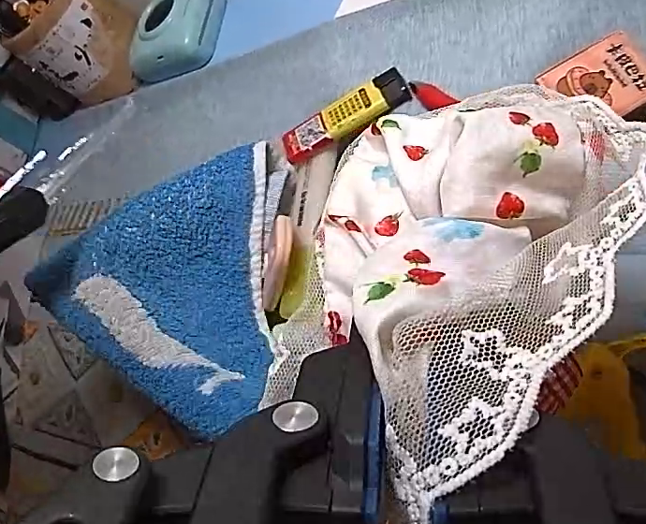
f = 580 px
Pick the farther one: the spot at 538,200 or the spot at 531,480.
spot at 538,200
Please verify whether the lens is less than 160 millimetres from the spot at 478,405. Yes or no?
Yes
I need the actual distance from the spot at 415,226 to the spot at 185,78, not the on-screen one. Use mm. No need to be exact. Digits only.
368
Measure the straight-line distance from the spot at 478,405 to the spot at 394,278. Use mm. No need to be exact. Digits only.
34
which is deeper the spot at 185,78 or the spot at 596,429
spot at 185,78
Range to the spot at 415,226? Use mm. No need to be exact. Digits only.
124
